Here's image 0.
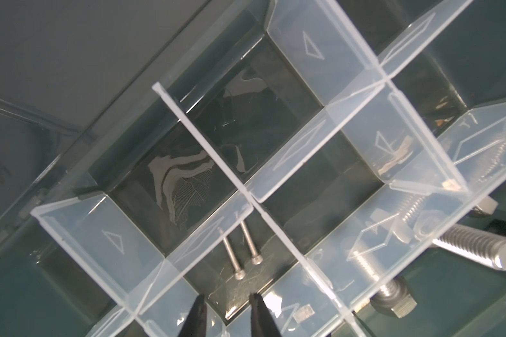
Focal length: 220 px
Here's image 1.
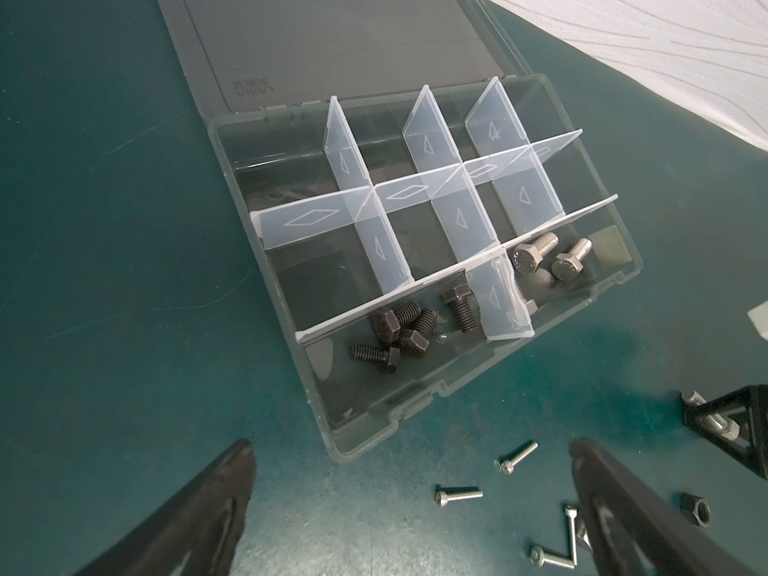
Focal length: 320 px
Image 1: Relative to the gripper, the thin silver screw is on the right.
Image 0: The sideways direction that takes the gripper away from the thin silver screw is left.
